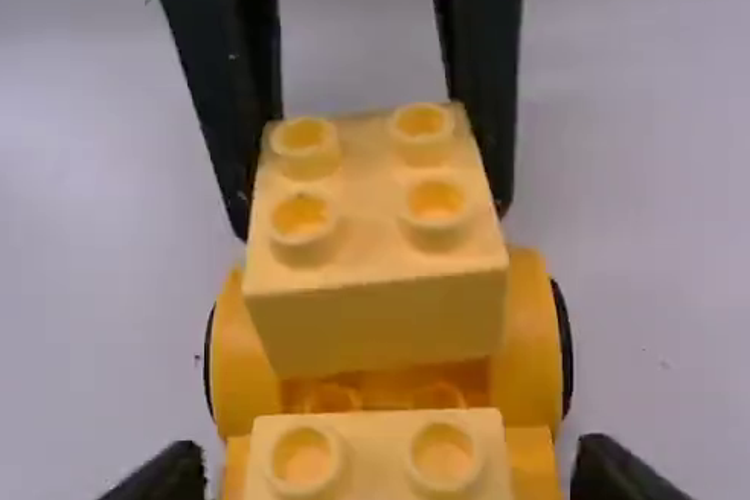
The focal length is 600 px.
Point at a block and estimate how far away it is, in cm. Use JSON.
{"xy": [378, 261], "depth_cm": 7.4}
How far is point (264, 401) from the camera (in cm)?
9.1
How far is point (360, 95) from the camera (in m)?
0.197
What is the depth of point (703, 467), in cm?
10.8
